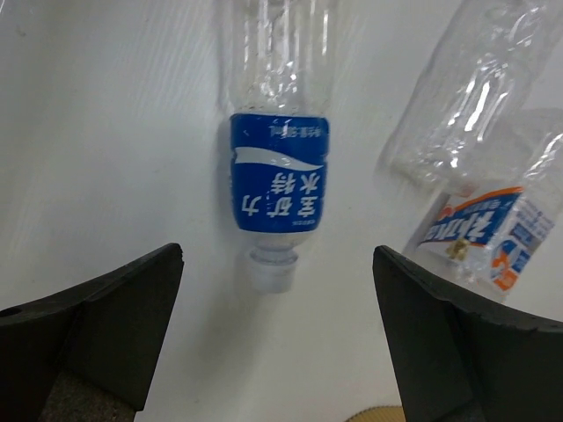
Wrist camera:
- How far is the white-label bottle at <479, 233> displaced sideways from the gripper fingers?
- It's 0.143 m right.
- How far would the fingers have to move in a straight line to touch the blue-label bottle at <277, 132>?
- About 0.072 m straight-line.
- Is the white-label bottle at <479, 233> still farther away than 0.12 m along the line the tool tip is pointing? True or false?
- False.
